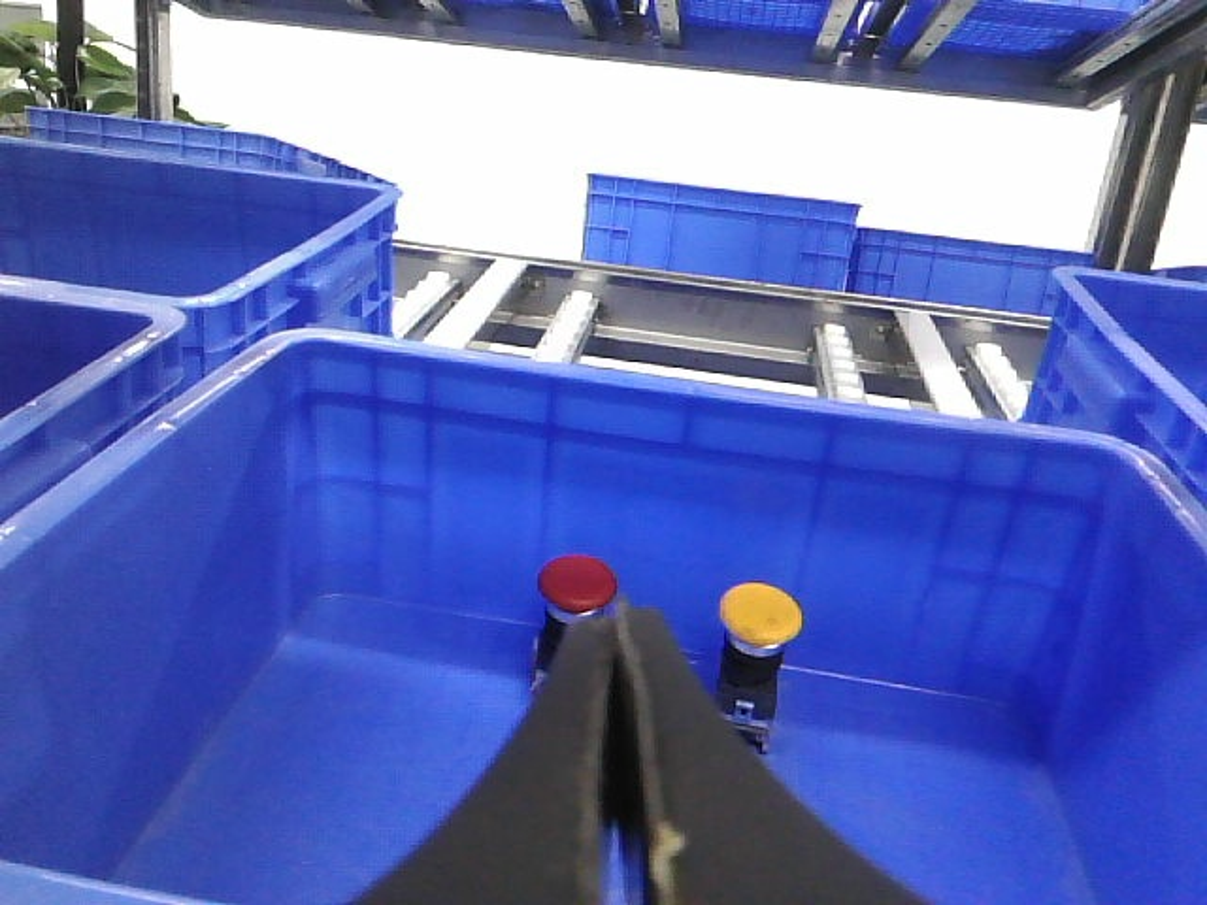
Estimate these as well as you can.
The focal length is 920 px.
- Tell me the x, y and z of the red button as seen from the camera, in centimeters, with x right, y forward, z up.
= (-1.6, 43.3, -7.1)
